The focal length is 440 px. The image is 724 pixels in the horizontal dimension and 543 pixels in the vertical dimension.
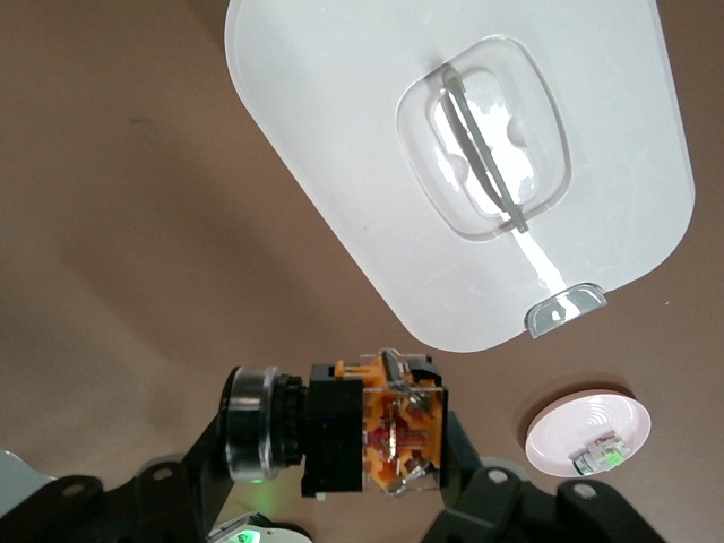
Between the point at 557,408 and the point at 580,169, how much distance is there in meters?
0.43

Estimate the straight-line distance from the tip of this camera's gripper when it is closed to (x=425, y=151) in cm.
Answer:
19.8

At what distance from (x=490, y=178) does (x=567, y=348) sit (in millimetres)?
379

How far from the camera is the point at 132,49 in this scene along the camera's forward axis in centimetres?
38.6

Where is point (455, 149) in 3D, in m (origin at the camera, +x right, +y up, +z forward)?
(0.059, 0.083, 0.289)

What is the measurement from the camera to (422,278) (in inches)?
13.34

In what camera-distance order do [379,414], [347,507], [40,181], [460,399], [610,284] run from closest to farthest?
[379,414]
[610,284]
[40,181]
[460,399]
[347,507]

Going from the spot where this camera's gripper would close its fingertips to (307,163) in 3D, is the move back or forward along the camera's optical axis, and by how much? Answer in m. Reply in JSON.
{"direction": "forward", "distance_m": 0.127}

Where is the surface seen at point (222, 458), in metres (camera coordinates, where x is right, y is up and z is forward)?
(-0.043, -0.055, 0.132)

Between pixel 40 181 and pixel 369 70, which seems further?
pixel 40 181

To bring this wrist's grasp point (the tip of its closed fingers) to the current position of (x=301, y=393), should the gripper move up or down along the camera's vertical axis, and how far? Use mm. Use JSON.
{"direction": "up", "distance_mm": 26}

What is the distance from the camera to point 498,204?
1.006ft

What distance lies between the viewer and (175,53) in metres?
0.39

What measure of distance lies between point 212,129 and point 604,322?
0.52 meters

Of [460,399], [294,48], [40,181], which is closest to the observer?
[294,48]

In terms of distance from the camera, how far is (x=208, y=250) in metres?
0.49

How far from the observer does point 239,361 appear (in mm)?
571

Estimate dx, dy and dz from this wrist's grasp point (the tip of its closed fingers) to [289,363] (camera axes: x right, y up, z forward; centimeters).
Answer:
(-9.0, -5.3, 41.2)

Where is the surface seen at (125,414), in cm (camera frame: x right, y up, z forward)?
(-34.0, -19.5, 61.4)

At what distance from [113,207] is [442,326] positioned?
1.188ft

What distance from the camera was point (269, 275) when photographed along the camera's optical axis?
50.8 cm

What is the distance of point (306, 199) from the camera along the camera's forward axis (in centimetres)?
46.2

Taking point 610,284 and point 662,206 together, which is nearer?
point 662,206

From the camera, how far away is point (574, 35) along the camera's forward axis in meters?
0.26

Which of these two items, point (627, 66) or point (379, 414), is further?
point (627, 66)

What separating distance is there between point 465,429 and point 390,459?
57.1 cm

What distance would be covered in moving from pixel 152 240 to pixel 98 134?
0.384 feet
